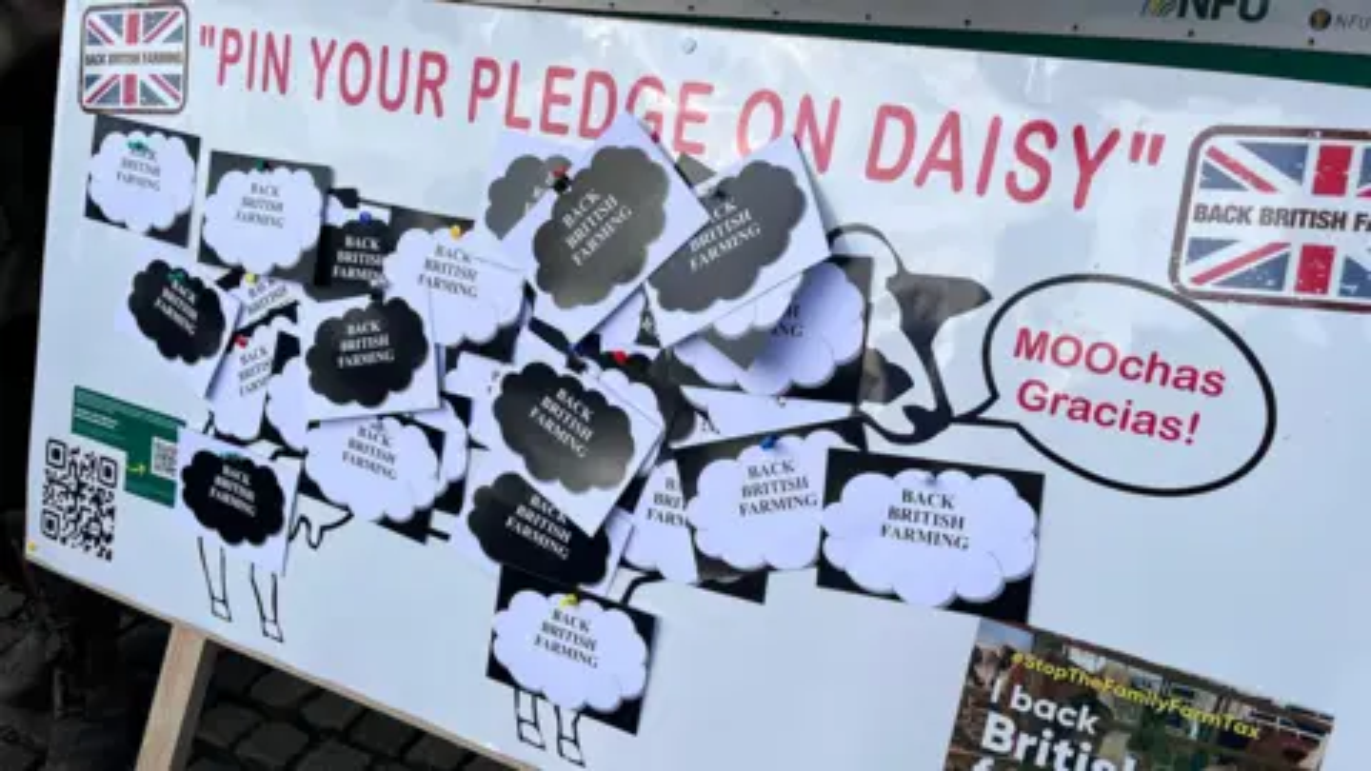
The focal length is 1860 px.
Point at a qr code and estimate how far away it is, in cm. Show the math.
Position in the image: (78, 498)
Endpoints: (67, 444), (89, 552)
Apparent size = sqrt((89 - 67)**2 + (552 - 444)**2) = 110 px
Physical size ~ 9.0 cm
Distance = focal length * physical size / apparent size = 1860 * 9.0 / 110 = 152.2 cm
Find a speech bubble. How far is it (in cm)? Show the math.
Position in the image: (1126, 386)
Endpoints: (986, 338), (1272, 435)
Apparent size = sqrt((1272 - 986)**2 + (435 - 338)**2) = 302 px
Physical size ~ 17.7 cm
Distance = focal length * physical size / apparent size = 1860 * 17.7 / 302 = 109.0 cm
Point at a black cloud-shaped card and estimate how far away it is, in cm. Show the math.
Position in the image: (604, 229)
Endpoints: (538, 315), (661, 152)
Apparent size = sqrt((661 - 538)**2 + (315 - 152)**2) = 204 px
Physical size ~ 13.2 cm
Distance = focal length * physical size / apparent size = 1860 * 13.2 / 204 = 120.4 cm
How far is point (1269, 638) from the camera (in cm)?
108.0
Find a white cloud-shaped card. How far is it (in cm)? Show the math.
Position in the image: (932, 535)
Endpoints: (824, 529), (1035, 541)
Apparent size = sqrt((1035 - 824)**2 + (541 - 529)**2) = 211 px
Physical size ~ 13.0 cm
Distance = focal length * physical size / apparent size = 1860 * 13.0 / 211 = 114.6 cm
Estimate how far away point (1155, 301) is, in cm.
108.0
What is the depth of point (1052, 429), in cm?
111.1
